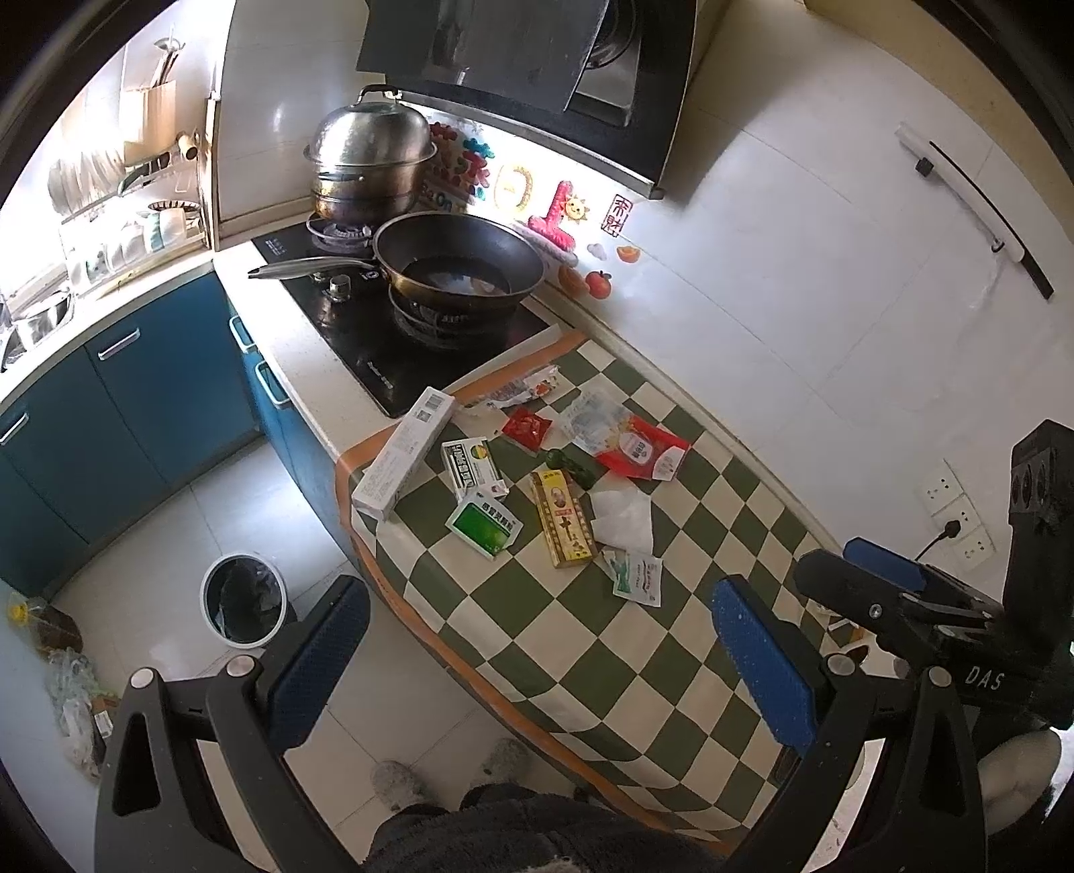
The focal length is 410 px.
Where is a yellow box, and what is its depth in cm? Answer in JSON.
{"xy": [562, 518], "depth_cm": 53.6}
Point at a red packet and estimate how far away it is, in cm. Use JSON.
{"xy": [641, 454], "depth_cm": 66.3}
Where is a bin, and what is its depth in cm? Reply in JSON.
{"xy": [243, 602], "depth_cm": 81.8}
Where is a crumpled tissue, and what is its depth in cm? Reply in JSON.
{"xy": [624, 518], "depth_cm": 56.2}
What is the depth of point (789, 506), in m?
0.701
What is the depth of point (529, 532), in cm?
52.9
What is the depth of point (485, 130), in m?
0.693
